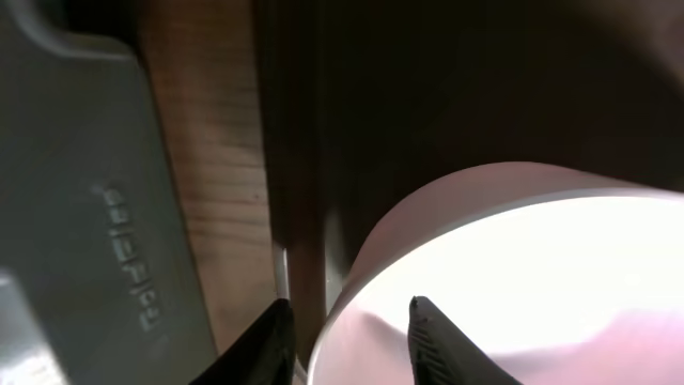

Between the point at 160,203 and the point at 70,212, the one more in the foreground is the point at 70,212.
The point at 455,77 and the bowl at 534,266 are 0.07 metres apart.
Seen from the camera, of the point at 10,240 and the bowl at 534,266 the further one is the bowl at 534,266.
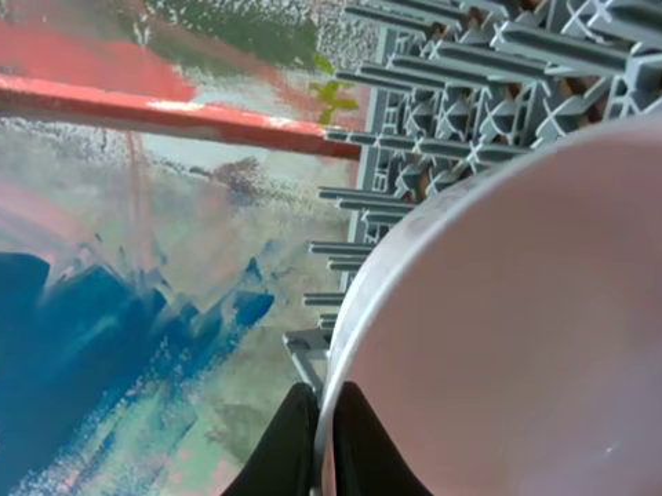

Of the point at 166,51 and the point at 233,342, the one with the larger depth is the point at 233,342.
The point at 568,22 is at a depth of 0.25 metres.
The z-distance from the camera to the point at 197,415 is 0.61 metres.
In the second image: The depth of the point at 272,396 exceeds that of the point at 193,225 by 0.11 metres.
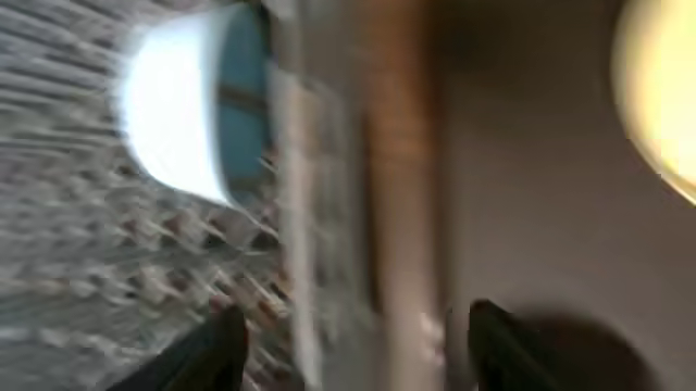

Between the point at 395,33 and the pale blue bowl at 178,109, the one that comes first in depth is the pale blue bowl at 178,109.
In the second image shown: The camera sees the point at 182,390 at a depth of 0.59 metres.
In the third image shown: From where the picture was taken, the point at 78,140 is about 0.34 metres away.
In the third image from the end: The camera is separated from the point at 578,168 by 0.11 metres.
